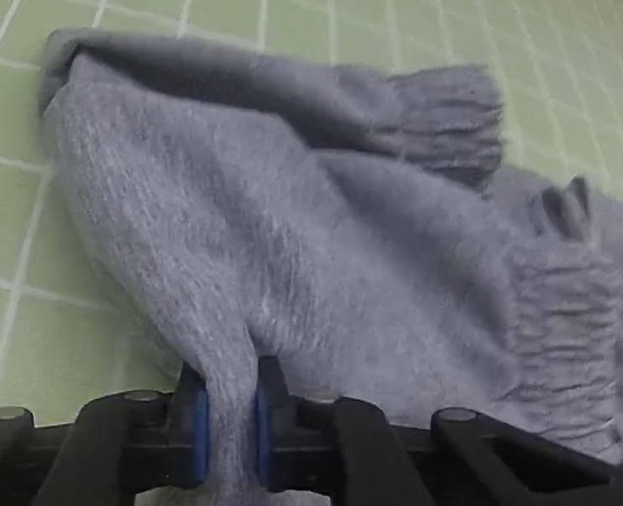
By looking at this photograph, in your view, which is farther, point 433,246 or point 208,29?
point 208,29

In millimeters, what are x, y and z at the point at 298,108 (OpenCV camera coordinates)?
(-4, -47, 201)

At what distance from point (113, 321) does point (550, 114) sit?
27.3 cm

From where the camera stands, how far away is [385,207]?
0.652ft

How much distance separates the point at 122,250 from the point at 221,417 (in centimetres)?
4.4

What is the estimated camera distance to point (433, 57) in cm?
31.5

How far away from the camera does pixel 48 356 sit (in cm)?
17.3

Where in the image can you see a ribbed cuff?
(452,113)

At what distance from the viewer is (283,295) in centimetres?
14.9

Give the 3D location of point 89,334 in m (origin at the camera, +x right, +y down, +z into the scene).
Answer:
(-0.067, 0.026, 0.181)

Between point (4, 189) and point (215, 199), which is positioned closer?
point (215, 199)

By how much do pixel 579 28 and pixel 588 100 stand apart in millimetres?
97

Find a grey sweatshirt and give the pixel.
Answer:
(317, 225)

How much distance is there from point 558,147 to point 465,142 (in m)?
0.13

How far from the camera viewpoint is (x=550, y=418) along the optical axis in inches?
7.73

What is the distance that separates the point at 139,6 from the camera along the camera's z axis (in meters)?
0.25

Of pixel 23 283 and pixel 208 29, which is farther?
pixel 208 29

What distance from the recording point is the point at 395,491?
0.240ft

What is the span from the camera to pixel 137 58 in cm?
18.7
